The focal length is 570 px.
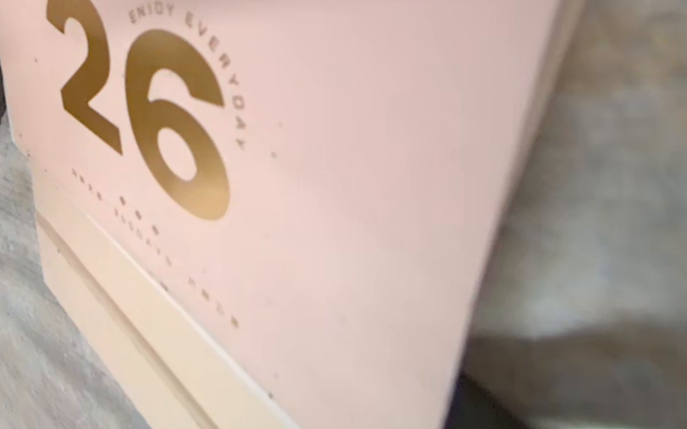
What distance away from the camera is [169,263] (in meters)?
0.137

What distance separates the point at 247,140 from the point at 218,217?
0.074ft

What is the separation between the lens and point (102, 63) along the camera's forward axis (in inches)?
4.64

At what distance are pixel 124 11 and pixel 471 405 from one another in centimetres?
9.0

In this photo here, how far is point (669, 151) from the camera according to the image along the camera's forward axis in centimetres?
7.8

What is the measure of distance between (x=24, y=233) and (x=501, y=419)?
20.2 cm

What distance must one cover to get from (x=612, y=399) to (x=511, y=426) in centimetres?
1.4

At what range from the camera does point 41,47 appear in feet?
0.445

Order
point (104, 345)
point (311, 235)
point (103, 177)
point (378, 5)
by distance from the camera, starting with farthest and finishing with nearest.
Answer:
point (104, 345), point (103, 177), point (311, 235), point (378, 5)

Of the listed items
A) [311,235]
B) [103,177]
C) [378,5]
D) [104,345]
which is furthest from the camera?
[104,345]

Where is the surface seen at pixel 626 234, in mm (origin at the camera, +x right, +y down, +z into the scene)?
(32, 1, 85)

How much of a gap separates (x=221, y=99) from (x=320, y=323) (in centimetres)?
4.0

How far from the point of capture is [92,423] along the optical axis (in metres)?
0.246

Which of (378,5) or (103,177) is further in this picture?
(103,177)

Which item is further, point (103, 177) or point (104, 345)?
point (104, 345)

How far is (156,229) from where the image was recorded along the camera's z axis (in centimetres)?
13.4

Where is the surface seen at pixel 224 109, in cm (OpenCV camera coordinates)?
(-2.1, -1.7, 9.8)

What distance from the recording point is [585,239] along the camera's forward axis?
88mm

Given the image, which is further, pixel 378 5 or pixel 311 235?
pixel 311 235

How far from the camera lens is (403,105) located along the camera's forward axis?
3.07 inches

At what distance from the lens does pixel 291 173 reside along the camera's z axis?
0.311 ft

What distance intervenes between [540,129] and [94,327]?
0.554ft

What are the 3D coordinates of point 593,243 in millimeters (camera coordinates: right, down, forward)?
(30, 2, 88)
